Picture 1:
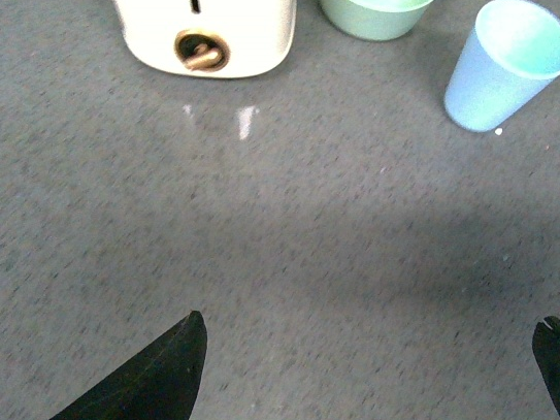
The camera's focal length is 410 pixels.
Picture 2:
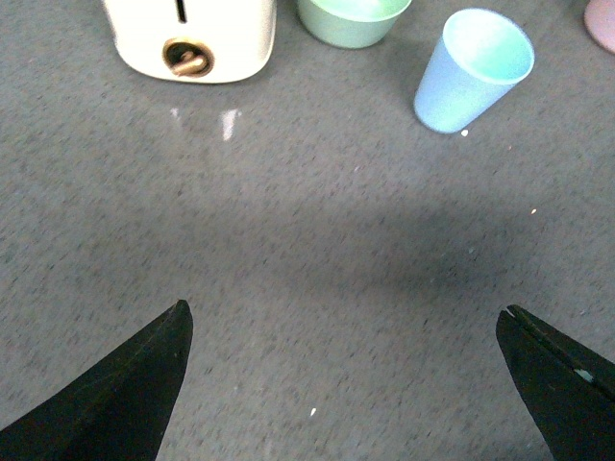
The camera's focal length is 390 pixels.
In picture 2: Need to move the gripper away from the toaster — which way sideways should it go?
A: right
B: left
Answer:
A
